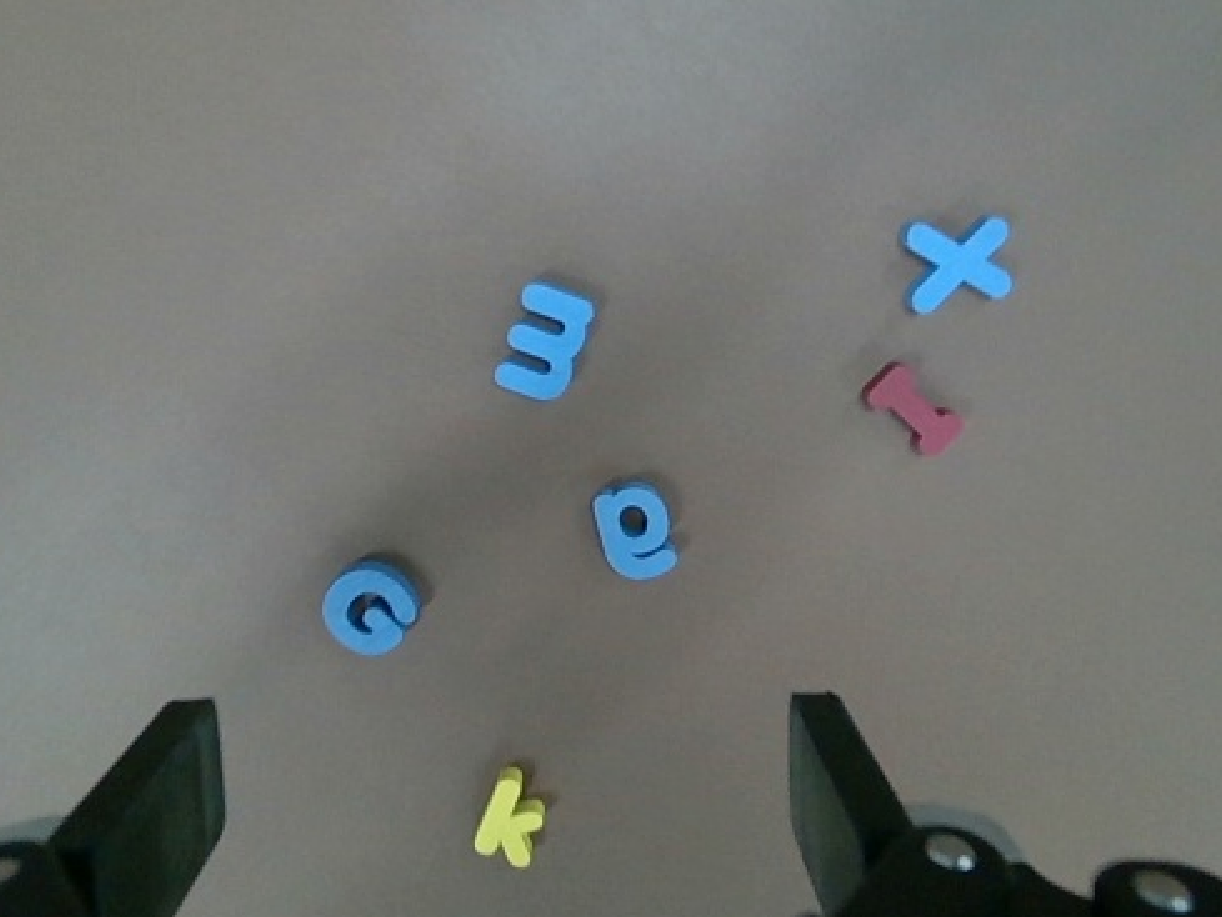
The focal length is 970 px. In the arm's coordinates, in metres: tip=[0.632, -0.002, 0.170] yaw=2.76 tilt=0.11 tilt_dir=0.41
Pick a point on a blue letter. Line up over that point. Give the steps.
Blue letter: pixel (640, 553)
Going straight down, the gripper lands at: (572, 436)
Offset right in the image ≈ 0.024 m
Offset up in the image ≈ -0.040 m
Image right, in the arm's axes = (cos(yaw), sin(yaw)) = (cos(2.76), sin(2.76)) = (-0.928, 0.372)
Image up, in the arm's axes = (-sin(yaw), cos(yaw)) = (-0.372, -0.928)
Move = offset right × image right + offset up × image up = 0.024 × (-0.928, 0.372) + (-0.040) × (-0.372, -0.928) = (-0.007, 0.046) m
New position = tip + move = (0.632, -0.002) + (-0.007, 0.046) = (0.625, 0.044) m
Length of the move = √((-0.007)² + 0.046²) = 0.047 m
Lined up already (within 0.02 m)? 0.047 ≥ 0.02, so no
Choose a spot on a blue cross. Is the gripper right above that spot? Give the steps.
Blue cross: pixel (960, 261)
Going straight down, the gripper lands at: (572, 436)
Offset right in the image ≈ 0.125 m
Offset up in the image ≈ 0.059 m
Image right, in the arm's axes = (cos(yaw), sin(yaw)) = (cos(2.76), sin(2.76)) = (-0.928, 0.372)
Image up, in the arm's axes = (-sin(yaw), cos(yaw)) = (-0.372, -0.928)
Move = offset right × image right + offset up × image up = 0.125 × (-0.928, 0.372) + 0.059 × (-0.372, -0.928) = (-0.138, -0.008) m
New position = tip + move = (0.632, -0.002) + (-0.138, -0.008) = (0.494, -0.010) m
Length of the move = √((-0.138)² + (-0.008)²) = 0.138 m
Lined up (within 0.02 m)? 0.138 ≥ 0.02, so no
